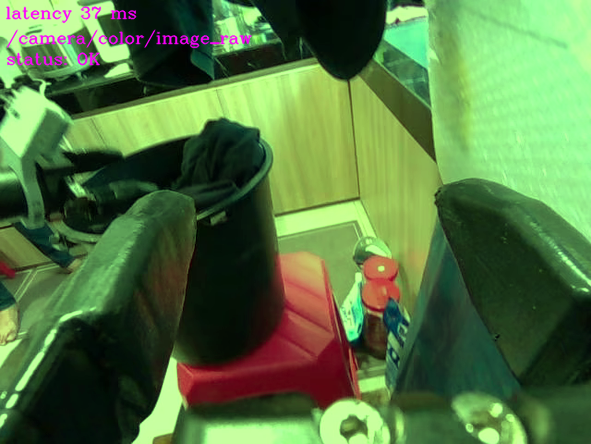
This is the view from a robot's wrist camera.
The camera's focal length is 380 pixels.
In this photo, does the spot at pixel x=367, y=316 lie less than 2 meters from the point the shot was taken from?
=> Yes
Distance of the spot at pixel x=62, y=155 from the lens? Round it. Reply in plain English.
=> The spot at pixel x=62, y=155 sits about 0.34 meters away.
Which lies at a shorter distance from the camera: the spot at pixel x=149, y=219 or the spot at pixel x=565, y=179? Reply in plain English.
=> The spot at pixel x=149, y=219 is closest.
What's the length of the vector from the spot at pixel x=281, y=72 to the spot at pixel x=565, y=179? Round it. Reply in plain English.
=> Looks like 1.24 meters.
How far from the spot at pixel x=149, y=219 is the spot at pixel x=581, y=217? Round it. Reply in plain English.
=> Around 0.17 meters, point to point.
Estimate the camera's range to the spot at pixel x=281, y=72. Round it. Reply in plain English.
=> It's roughly 1.29 meters from the lens.
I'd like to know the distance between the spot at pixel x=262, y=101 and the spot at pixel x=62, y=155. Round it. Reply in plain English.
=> Around 1.09 meters.
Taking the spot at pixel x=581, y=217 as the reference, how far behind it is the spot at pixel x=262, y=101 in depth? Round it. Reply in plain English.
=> My estimate is 1.21 meters.
